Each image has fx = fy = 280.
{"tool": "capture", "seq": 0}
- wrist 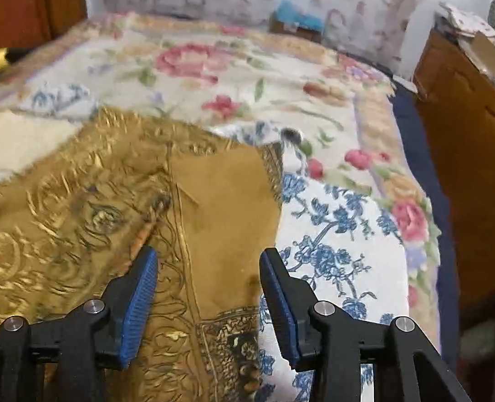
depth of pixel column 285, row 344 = 79 mm
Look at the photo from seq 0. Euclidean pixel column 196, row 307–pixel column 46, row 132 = 199 mm
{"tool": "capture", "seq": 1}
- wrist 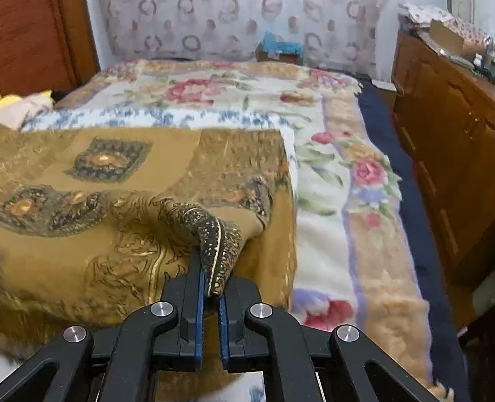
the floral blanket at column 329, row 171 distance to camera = 763 mm
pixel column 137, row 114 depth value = 443 mm
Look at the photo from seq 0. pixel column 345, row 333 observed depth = 71 mm
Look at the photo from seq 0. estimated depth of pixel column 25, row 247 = 130 mm
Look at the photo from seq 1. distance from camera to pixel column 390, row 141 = 903 mm
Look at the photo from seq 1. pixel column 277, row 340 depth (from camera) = 67 mm
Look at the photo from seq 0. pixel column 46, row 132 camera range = 197 mm
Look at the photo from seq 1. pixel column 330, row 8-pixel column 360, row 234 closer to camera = Pixel column 360, row 234
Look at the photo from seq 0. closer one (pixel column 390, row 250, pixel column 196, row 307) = Pixel column 196, row 307
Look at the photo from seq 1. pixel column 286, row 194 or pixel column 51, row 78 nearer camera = Pixel column 286, row 194
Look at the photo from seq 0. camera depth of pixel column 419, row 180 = 668 mm
